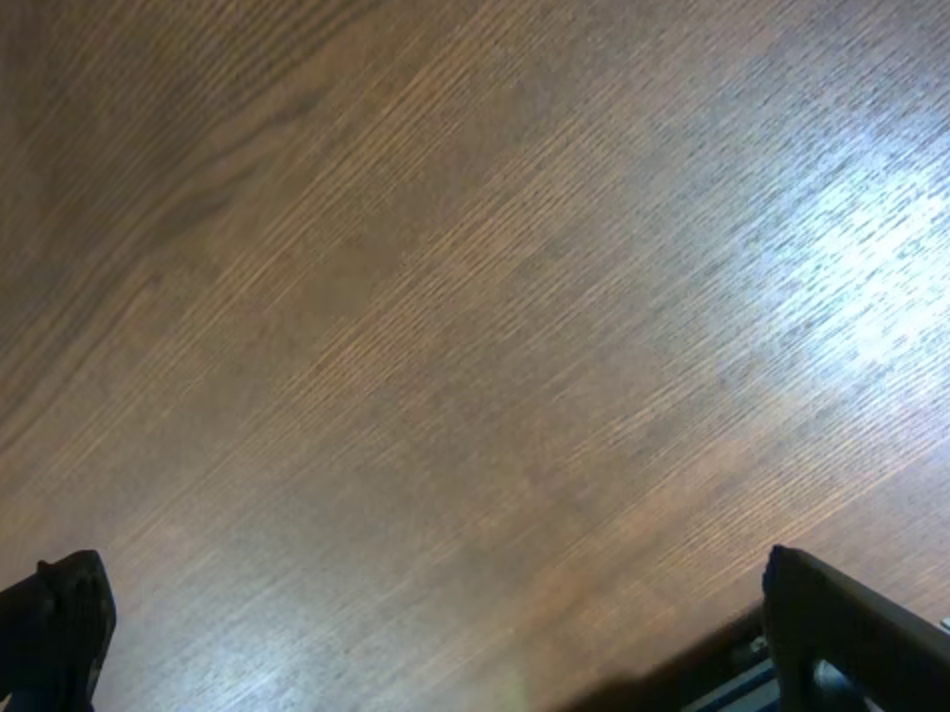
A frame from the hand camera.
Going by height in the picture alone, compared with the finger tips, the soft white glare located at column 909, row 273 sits higher.
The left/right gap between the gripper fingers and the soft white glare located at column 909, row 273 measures 0.19 m to the right.
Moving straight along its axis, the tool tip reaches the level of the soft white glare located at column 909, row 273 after 0.17 m.
